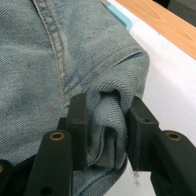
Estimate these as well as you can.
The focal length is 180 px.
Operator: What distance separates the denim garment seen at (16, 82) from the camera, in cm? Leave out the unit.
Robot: 10.7
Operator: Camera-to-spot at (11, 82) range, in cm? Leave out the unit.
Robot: 10.5
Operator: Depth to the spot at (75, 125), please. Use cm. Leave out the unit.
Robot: 7.3
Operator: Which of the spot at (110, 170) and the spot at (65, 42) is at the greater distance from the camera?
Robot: spot at (65, 42)
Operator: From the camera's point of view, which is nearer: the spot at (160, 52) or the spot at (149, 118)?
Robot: spot at (149, 118)
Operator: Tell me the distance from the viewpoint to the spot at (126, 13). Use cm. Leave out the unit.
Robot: 40.9
